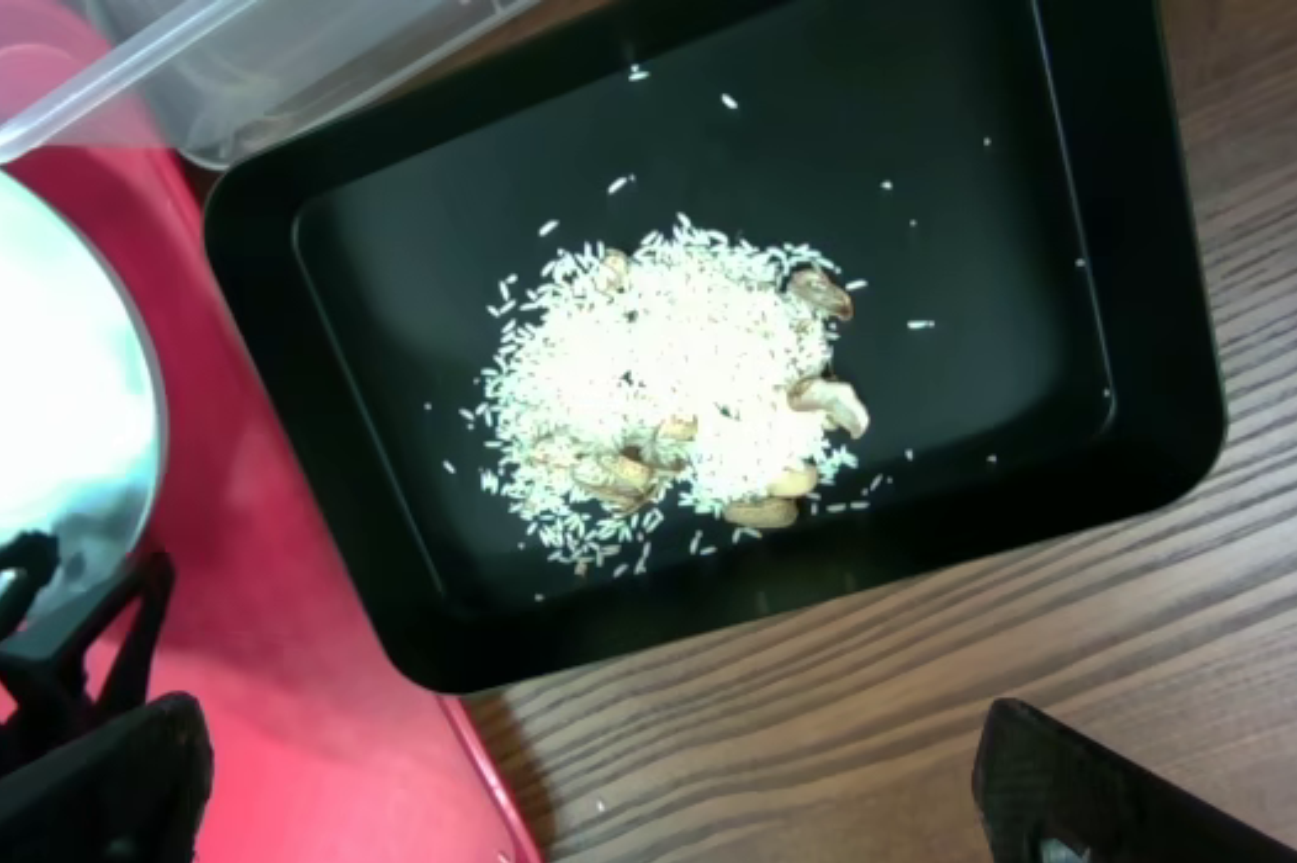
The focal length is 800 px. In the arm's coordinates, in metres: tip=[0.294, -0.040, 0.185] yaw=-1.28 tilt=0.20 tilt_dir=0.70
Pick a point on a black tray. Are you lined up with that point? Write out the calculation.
Black tray: pixel (990, 102)
Spot straight below the gripper: (638, 409)
Offset right in the image ≈ 0.106 m
Offset up in the image ≈ 0.099 m
Image right, in the arm's axes = (cos(yaw), sin(yaw)) = (cos(-1.28), sin(-1.28)) = (0.287, -0.958)
Image up, in the arm's axes = (-sin(yaw), cos(yaw)) = (0.958, 0.287)
Move = offset right × image right + offset up × image up = 0.106 × (0.287, -0.958) + 0.099 × (0.958, 0.287) = (0.125, -0.073) m
Goal = tip + move = (0.294, -0.040) + (0.125, -0.073) = (0.419, -0.113) m
Length of the move = √(0.125² + (-0.073)²) = 0.145 m
Lined up (within 0.02 m)? 0.145 ≥ 0.02, so no
